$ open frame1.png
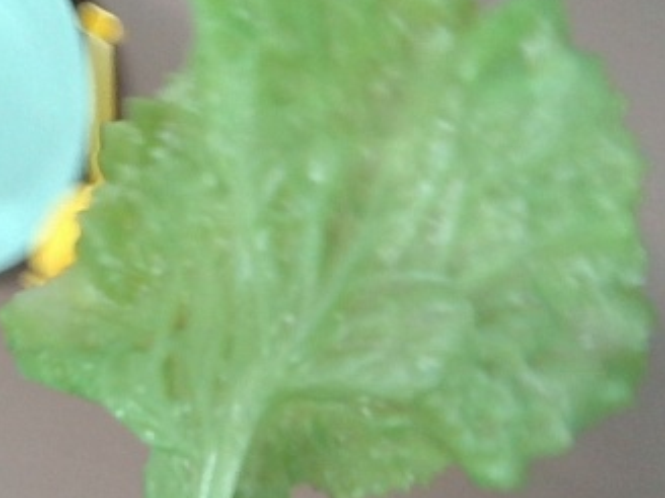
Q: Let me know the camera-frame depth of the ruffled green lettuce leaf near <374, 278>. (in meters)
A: 0.142
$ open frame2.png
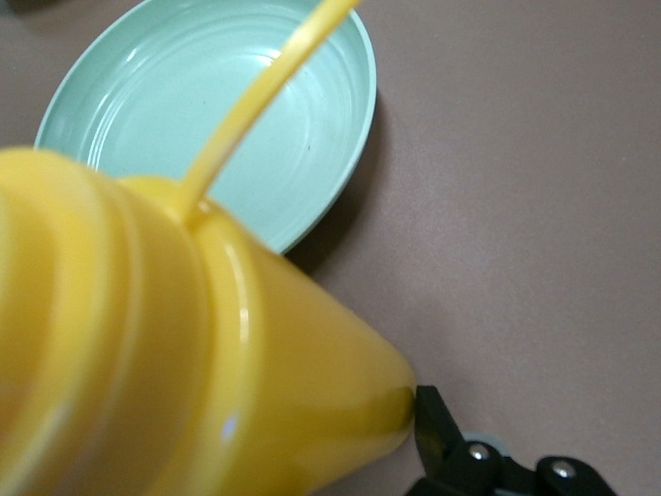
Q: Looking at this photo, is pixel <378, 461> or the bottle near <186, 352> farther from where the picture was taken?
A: pixel <378, 461>
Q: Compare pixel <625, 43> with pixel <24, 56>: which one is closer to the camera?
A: pixel <625, 43>
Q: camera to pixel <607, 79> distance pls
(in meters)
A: 0.182
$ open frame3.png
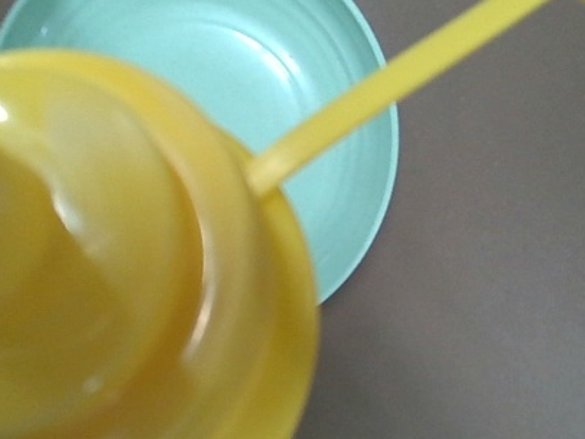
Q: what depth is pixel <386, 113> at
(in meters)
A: 0.257
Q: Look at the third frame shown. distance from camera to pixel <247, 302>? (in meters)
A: 0.081
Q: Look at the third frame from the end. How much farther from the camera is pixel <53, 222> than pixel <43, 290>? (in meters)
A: 0.241
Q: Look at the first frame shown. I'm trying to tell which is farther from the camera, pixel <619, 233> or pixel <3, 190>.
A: pixel <3, 190>
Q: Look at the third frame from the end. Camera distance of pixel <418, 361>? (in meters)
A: 0.145
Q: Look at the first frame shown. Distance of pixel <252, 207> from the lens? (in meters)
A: 0.135
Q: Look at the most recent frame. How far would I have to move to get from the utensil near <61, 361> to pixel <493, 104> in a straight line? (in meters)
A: 0.258
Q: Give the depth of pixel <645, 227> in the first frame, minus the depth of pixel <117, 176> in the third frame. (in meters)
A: 0.297
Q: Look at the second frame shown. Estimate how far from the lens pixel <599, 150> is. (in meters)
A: 0.173
